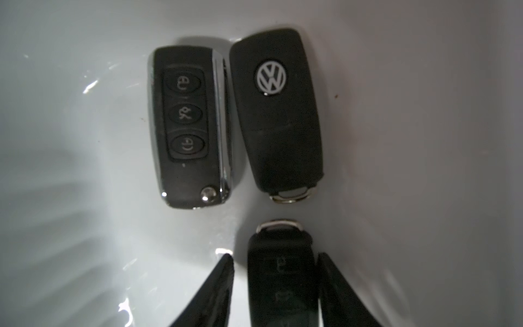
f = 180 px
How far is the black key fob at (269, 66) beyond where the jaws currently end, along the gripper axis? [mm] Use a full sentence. Moving straight along its axis, the tool tip reaches the level of the black key fob at (269, 66) after 19 millimetres.
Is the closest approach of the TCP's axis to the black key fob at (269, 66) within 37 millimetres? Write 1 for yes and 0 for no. 0
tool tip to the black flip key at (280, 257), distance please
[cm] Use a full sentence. From the end effector fingertips to the black flip key at (280, 257) it is 2.3 centimetres.
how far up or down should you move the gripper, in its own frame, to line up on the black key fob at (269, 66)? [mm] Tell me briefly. The gripper should go 86 millimetres up.
